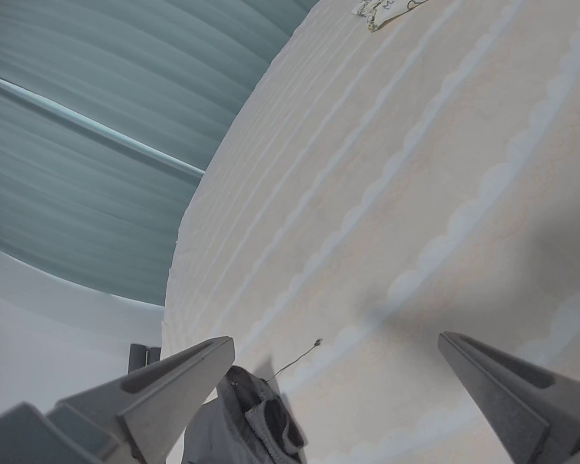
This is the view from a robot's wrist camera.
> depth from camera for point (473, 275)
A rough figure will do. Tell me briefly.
The estimated depth of point (473, 275) from the camera is 0.09 m.
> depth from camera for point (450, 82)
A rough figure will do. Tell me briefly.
The estimated depth of point (450, 82) from the camera is 0.13 m.
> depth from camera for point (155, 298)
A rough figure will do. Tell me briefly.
The estimated depth of point (155, 298) from the camera is 2.15 m.
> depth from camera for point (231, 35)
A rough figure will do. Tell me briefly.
The estimated depth of point (231, 35) from the camera is 1.07 m.
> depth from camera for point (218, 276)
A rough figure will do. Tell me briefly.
The estimated depth of point (218, 276) from the camera is 0.42 m.
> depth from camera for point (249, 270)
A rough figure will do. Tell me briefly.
The estimated depth of point (249, 270) from the camera is 0.32 m.
